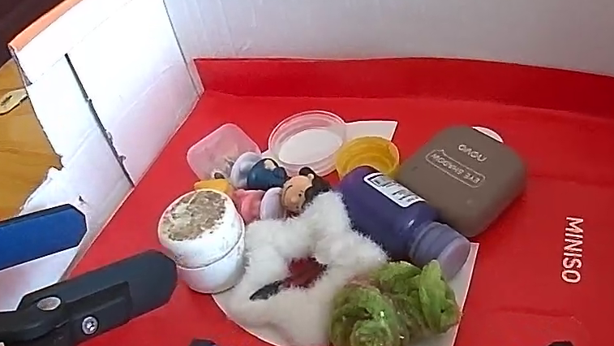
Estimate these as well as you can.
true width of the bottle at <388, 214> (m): 0.025
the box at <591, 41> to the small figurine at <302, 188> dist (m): 0.153
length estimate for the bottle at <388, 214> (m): 0.061
